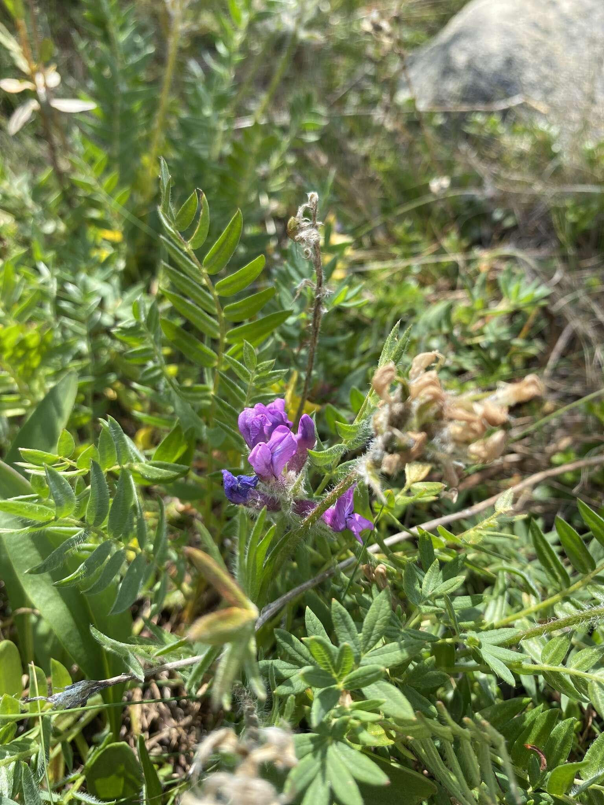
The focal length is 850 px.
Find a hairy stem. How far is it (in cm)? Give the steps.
Position in the image: (316, 304)
Endpoints: (294, 425), (316, 195)
Span in the image = √((316 − 294)² + (425 − 195)²) = 231 px
Physical span ≈ 5.9 cm
Depth = focal length × physical span ÷ span in the image = 850 × 5.9 ÷ 231 = 21.7 cm
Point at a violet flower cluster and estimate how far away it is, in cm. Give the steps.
Position in the image: (283, 466)
Endpoints: (238, 418), (361, 542)
Span in the image = √((361 − 238)² + (542 − 418)²) = 175 px
Physical span ≈ 4.2 cm
Depth = focal length × physical span ÷ span in the image = 850 × 4.2 ÷ 175 = 20.4 cm
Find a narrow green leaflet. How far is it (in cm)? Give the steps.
Position in the image: (122, 508)
Endpoints: (118, 538), (126, 469)
Span in the image = √((126 − 118)² + (538 − 469)²) = 69 px
Physical span ≈ 1.7 cm
Depth = focal length × physical span ÷ span in the image = 850 × 1.7 ÷ 69 = 20.9 cm
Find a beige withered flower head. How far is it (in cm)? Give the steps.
Position in the image: (440, 419)
Endpoints: (374, 426), (541, 394)
Span in the image = √((541 − 374)² + (426 − 394)²) = 170 px
Physical span ≈ 3.6 cm
Depth = focal length × physical span ÷ span in the image = 850 × 3.6 ÷ 170 = 18.0 cm
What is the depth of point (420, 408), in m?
0.177
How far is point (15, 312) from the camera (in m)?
0.275
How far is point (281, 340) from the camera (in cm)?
27.3
